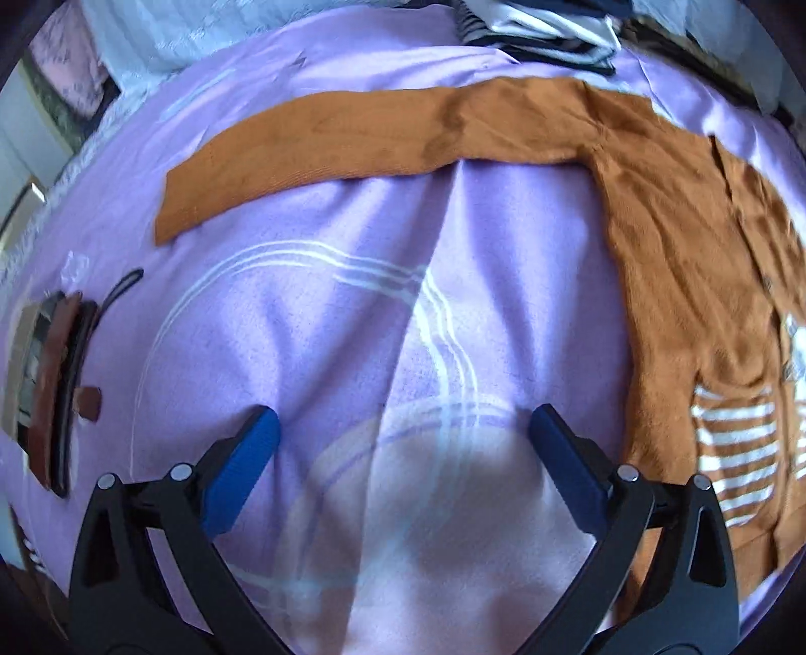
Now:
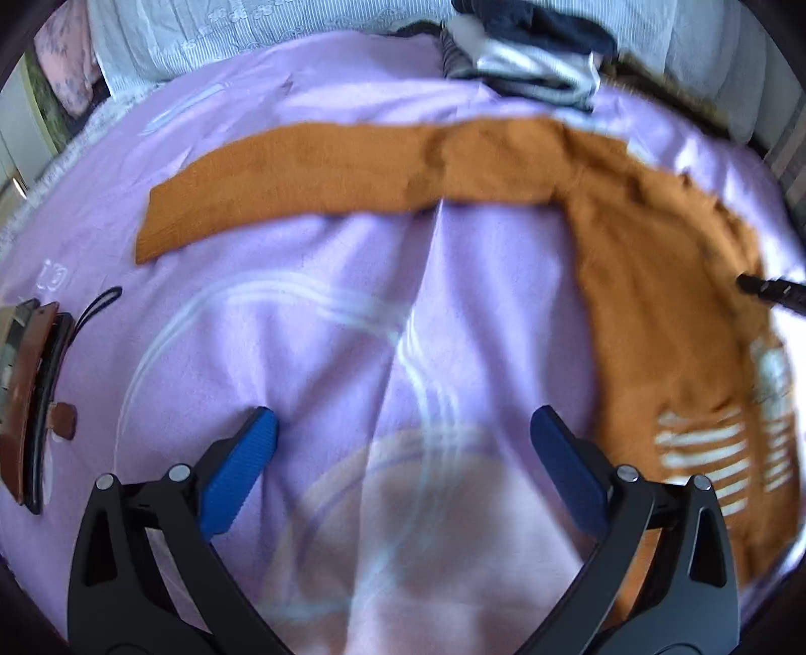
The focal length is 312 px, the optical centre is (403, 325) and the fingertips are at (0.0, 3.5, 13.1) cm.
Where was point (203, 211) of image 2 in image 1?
[220, 187]
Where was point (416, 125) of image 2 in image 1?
[433, 89]
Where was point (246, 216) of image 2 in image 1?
[262, 188]
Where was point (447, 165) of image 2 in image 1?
[465, 127]
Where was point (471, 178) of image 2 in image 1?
[490, 139]
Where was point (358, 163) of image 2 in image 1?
[374, 129]
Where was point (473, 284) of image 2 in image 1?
[495, 245]
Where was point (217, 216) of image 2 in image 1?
[233, 191]
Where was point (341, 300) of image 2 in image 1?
[357, 264]
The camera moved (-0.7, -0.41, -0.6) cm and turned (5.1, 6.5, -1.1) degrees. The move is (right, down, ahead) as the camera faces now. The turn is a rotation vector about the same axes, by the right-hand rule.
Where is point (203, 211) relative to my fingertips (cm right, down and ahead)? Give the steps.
In image 1: (220, 187)
Lens distortion: too large to triangulate
Estimated depth ≈ 15.2 cm
Right of the camera ≈ -12.2 cm
Down from the camera ≈ -7.0 cm
Offset = (right, down, depth) - fingertips = (-12.2, -7.0, 15.2) - (0.0, 3.5, 13.1) = (-12.2, -10.5, 2.1) cm
If I closed now, would that point be between the fingertips? no
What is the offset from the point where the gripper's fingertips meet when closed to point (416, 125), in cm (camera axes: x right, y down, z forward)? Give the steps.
In image 1: (433, 89)
Lens distortion: too large to triangulate
Estimated depth ≈ 19.9 cm
Right of the camera ≈ 1.0 cm
Down from the camera ≈ -15.0 cm
Offset = (right, down, depth) - fingertips = (1.0, -15.0, 19.9) - (0.0, 3.5, 13.1) = (1.0, -18.5, 6.8) cm
If I closed now, would that point be between the fingertips? no
